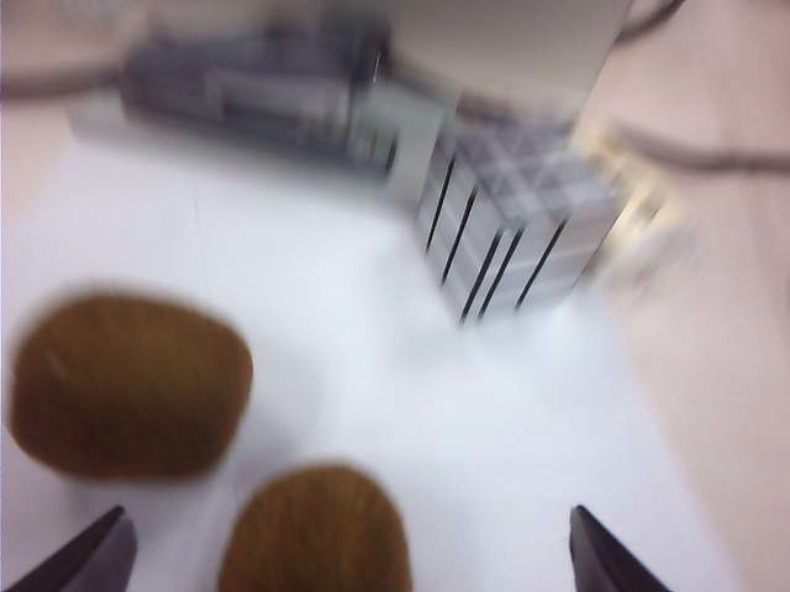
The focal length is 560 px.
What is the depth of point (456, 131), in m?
0.230
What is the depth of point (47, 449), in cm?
16.5
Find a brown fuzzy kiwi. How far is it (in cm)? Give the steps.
Pixel: (132, 385)
Edges: (124, 478), (138, 297)
Size in pixels = √((138 - 124)² + (478 - 297)²) = 182 px
Physical size ≈ 5.5 cm
Depth = focal length × physical size / size in pixels = 560 × 5.5 / 182 = 16.9 cm
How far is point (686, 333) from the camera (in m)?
0.265
